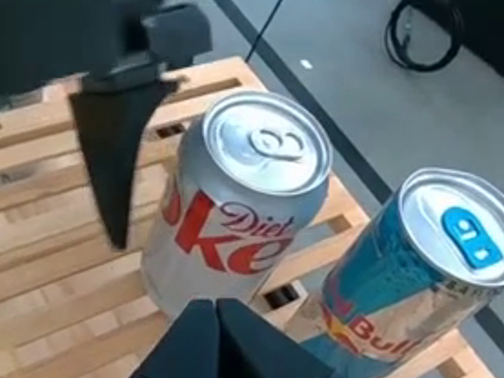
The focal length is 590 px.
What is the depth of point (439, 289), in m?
0.21
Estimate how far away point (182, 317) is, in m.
0.10
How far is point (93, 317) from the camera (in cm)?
31.5
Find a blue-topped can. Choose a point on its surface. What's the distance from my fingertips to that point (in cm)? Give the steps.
Where the fingertips would meet: at (222, 320), depth ≈ 10.9 cm
Blue-topped can: at (437, 255), depth ≈ 20.6 cm
Ahead = object depth - fingertip depth = 20.6 - 10.9 = 9.7 cm
Right of the fingertips ≈ 8.5 cm
Down from the fingertips ≈ -0.6 cm
Distance = √(ahead² + right² + down²) = √(9.7² + 8.5² + (-0.6)²) = 12.9 cm
